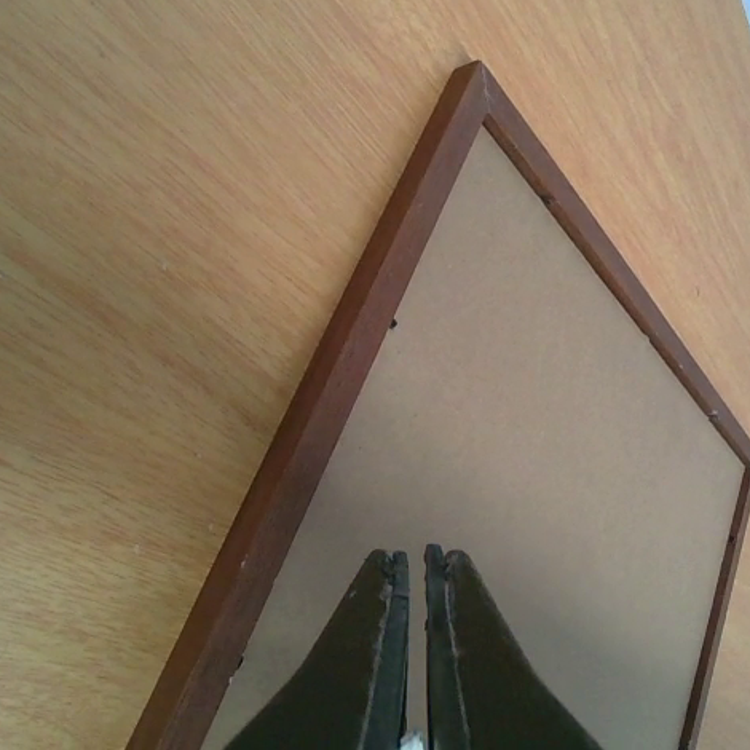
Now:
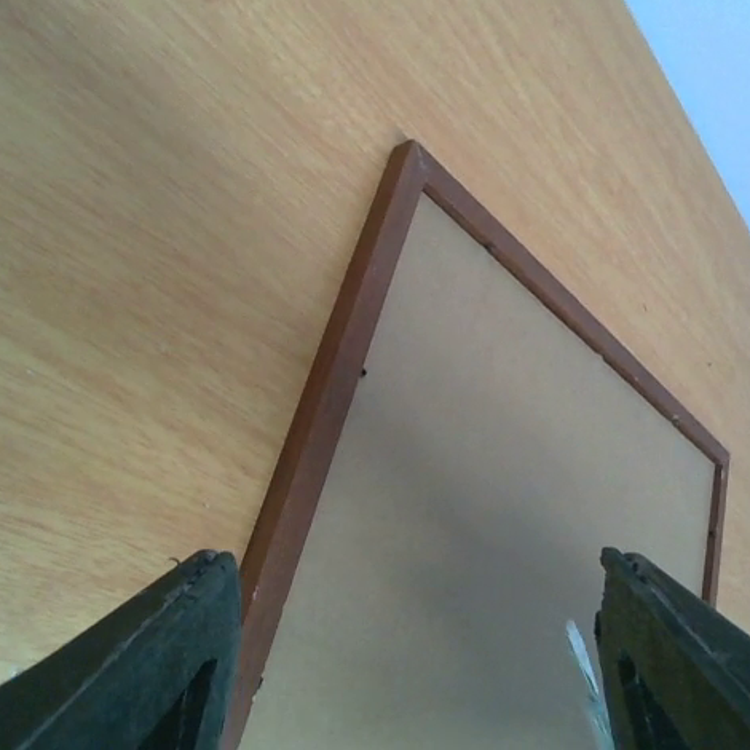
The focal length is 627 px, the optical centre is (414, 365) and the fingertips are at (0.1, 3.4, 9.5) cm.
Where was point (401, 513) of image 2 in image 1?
[415, 484]
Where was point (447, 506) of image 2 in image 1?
[465, 482]
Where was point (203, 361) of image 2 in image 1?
[210, 287]
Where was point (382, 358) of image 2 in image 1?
[415, 309]
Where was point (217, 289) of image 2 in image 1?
[235, 204]
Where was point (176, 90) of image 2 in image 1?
out of view
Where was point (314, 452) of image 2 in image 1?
[329, 406]
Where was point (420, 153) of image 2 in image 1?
[485, 79]
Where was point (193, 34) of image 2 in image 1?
out of view
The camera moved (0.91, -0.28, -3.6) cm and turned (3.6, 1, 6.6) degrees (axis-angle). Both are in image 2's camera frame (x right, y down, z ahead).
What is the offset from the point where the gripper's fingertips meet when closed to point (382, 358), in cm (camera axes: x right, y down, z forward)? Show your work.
Match in image 1: (415, 309)
Lens distortion: small
Without the rotation = (415, 309) rotated by (-3.6, -1, -6.6) degrees = (400, 349)
Parallax in x = 400 - 382 = 18 px
Pixels from centre = 400 - 414 = -14 px
Depth = (focal length * move right - pixels from centre * move ahead) / parallax = (627 * 0.91 - (-14) * (-3.6)) / 18 = (570.57 - 50.4) / 18 = 520.17 / 18 = 28.9 cm
Right of the camera = (x - centre x) * depth / focal length = (382 - 414) * 28.9 / 627 = -1.5 cm
Down from the camera = (y - centre y) * depth / focal length = (358 - 365) * 28.9 / 627 = -0.3 cm
Offset = (right, down, depth) - fingertips = (-1.5, -0.3, 28.9) - (0.1, 3.4, 9.5) = (-1.6, -3.7, 19.4) cm
Between the fingers? no
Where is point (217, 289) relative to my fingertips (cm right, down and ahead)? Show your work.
Match in image 1: (235, 204)
Lens distortion: small
Without the rotation = (235, 204) rotated by (-3.6, -1, -6.6) degrees = (211, 267)
Parallax in y = 267 - 289 = -22 px
Pixels from centre = 267 - 365 = -98 px
Depth = (focal length * move down - pixels from centre * move ahead) / parallax = (627 * (-0.28) - (-98) * (-3.6)) / (-22) = (-175.56 - 352.8) / (-22) = -528.36 / (-22) = 24.0 cm
Right of the camera = (x - centre x) * depth / focal length = (217 - 414) * 24.0 / 627 = -7.5 cm
Down from the camera = (y - centre y) * depth / focal length = (289 - 365) * 24.0 / 627 = -2.9 cm
Offset = (right, down, depth) - fingertips = (-7.5, -2.9, 24.0) - (0.1, 3.4, 9.5) = (-7.6, -6.3, 14.5) cm
Between the fingers? no
